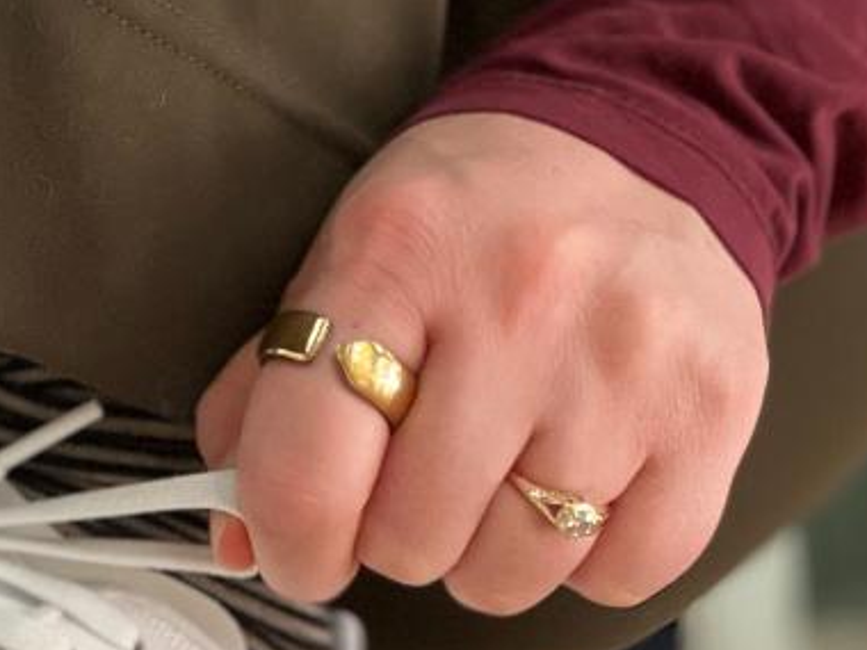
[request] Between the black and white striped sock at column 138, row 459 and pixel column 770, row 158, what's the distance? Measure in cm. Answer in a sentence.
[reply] The segment joining the black and white striped sock at column 138, row 459 and pixel column 770, row 158 has a length of 10.9 cm.
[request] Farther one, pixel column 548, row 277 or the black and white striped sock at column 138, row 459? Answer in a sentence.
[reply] Comparing pixel column 548, row 277 with the black and white striped sock at column 138, row 459, the object at greater depth is the black and white striped sock at column 138, row 459.
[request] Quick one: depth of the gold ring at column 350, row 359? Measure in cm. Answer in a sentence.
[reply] The gold ring at column 350, row 359 lies at roughly 38.9 cm from the camera.
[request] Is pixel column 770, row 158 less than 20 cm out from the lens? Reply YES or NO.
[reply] NO
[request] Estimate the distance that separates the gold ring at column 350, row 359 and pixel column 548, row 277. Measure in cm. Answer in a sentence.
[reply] From the gold ring at column 350, row 359 to pixel column 548, row 277 it is 2.9 cm.
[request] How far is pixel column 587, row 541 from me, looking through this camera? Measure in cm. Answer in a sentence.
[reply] From where the picture was taken, pixel column 587, row 541 is about 40.3 cm away.
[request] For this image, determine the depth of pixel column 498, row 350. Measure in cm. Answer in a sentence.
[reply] In camera coordinates, pixel column 498, row 350 has a depth of 39.0 cm.
